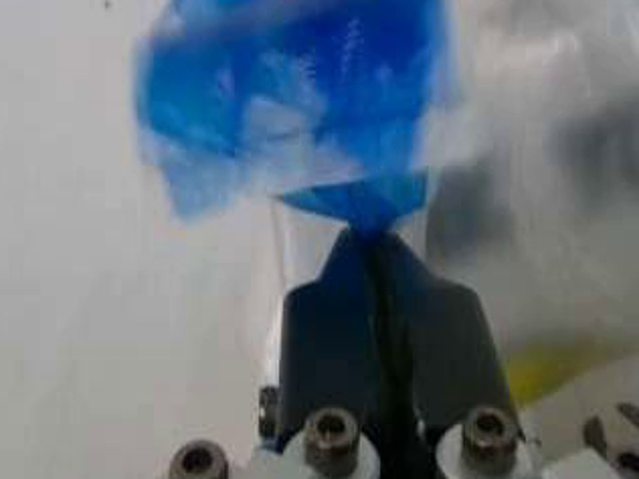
Check whether the distance from the camera to the spot at (55, 261) is below 5 inches. No.
closer one? the spot at (124, 65) / the spot at (431, 475) Should be the spot at (431, 475).
The spot at (348, 322) vs the spot at (251, 312): is the first one farther from the camera? No.
Range to the spot at (431, 352)? I'd estimate 4.1 inches.
Estimate how far from the lens the spot at (411, 368) is. Estimated at 4.0 inches.
